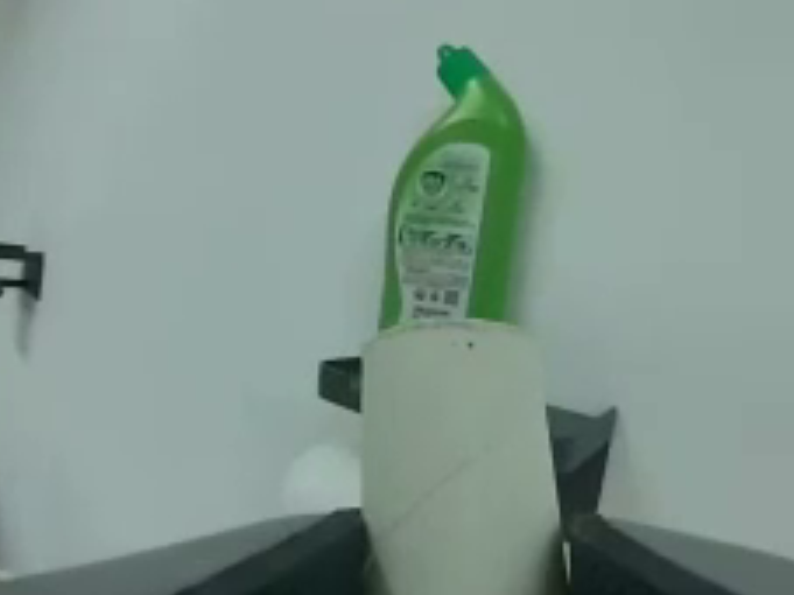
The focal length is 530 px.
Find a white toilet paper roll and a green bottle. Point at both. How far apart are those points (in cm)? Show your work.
White toilet paper roll: pixel (466, 582), depth ≈ 9.9 cm
Green bottle: pixel (456, 197), depth ≈ 33.7 cm
Difference across the image ≈ 10.4 cm
Depth difference = 33.7 − 9.9 = 23.8 cm
Distance = √(difference across the image² + depth difference²) = √(10.4² + 23.8²) = 26.0 cm
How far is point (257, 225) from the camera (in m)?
0.515
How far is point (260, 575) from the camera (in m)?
0.078
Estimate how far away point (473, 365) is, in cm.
10.9
